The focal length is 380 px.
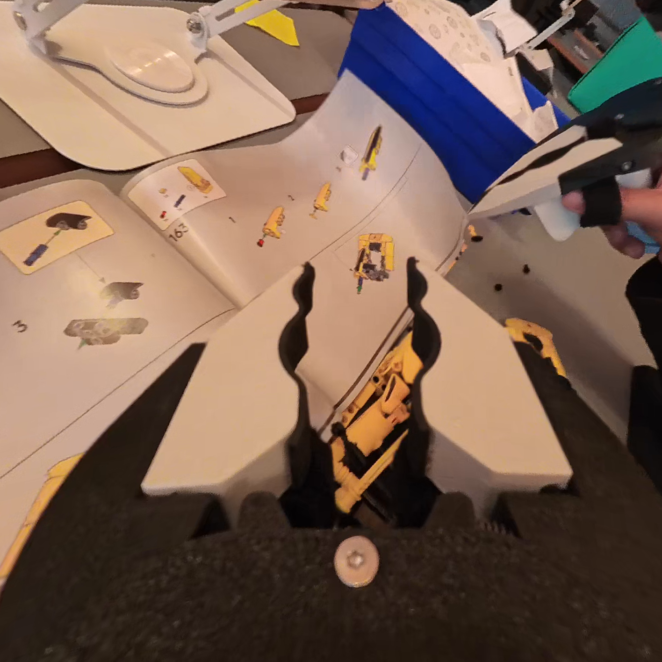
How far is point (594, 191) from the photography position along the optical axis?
225 mm

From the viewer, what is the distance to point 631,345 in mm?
456

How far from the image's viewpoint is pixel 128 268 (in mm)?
198

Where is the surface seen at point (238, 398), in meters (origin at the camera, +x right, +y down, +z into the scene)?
(-0.018, 0.013, 0.082)

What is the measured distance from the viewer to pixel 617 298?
508mm

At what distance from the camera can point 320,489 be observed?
0.614 ft

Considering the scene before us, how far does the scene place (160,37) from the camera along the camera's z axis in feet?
1.10

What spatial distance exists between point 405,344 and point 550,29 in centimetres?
151.0

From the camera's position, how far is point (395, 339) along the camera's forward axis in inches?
10.95

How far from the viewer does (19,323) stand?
6.99 inches

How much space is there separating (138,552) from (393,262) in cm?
29.9

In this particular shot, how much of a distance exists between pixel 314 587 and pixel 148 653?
1.9 centimetres

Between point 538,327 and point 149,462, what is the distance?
39.3cm

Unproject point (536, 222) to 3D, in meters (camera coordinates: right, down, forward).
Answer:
(0.302, -0.161, 0.510)

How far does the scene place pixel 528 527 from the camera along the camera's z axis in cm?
5.8

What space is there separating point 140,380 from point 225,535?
0.480 ft

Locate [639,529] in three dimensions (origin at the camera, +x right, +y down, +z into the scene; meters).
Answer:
(0.047, 0.030, 0.056)

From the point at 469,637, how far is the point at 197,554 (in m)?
0.04
